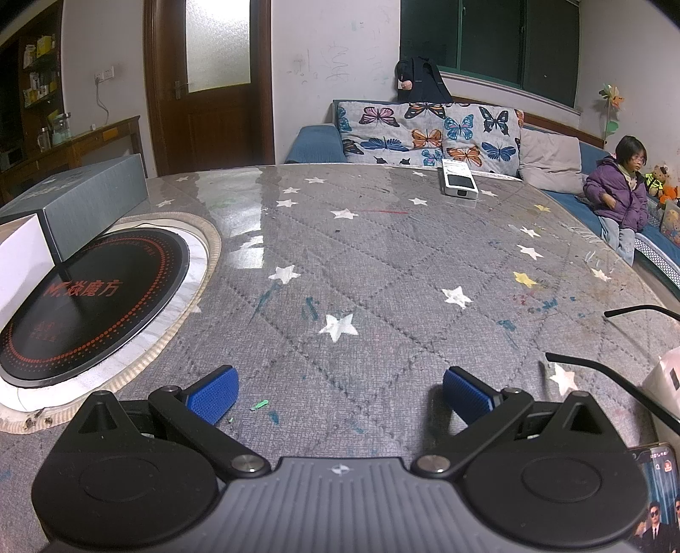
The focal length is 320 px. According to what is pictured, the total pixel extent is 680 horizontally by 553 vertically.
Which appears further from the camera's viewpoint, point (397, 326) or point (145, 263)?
point (145, 263)

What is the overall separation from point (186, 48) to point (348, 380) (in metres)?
2.546

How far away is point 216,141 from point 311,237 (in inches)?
87.26

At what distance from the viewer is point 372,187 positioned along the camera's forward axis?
39.9cm

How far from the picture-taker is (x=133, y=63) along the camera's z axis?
1.339 metres

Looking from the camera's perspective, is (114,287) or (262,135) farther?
(262,135)

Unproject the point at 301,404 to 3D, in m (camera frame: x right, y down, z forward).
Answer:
(-0.018, 0.053, 0.147)

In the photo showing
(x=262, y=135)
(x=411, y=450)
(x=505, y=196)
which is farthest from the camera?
(x=262, y=135)

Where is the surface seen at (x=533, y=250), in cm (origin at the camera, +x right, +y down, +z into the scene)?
(20.0, -4.5, 28.0)

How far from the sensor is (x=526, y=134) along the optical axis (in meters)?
1.625

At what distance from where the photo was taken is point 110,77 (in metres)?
1.351

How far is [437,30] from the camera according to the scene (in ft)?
6.174

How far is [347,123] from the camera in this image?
158.1 centimetres

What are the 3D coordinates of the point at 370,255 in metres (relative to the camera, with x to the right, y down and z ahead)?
(0.026, -0.032, 0.258)

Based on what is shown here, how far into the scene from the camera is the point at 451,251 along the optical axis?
269 mm

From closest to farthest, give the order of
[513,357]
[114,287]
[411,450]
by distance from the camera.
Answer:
[411,450] < [513,357] < [114,287]

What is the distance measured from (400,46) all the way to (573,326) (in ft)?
6.731

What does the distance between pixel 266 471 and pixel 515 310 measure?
0.207m

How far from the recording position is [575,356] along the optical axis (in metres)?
0.166

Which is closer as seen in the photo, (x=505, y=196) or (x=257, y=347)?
(x=257, y=347)

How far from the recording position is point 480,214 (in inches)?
13.51

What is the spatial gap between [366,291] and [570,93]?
3655mm

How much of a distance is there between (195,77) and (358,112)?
4.234 feet
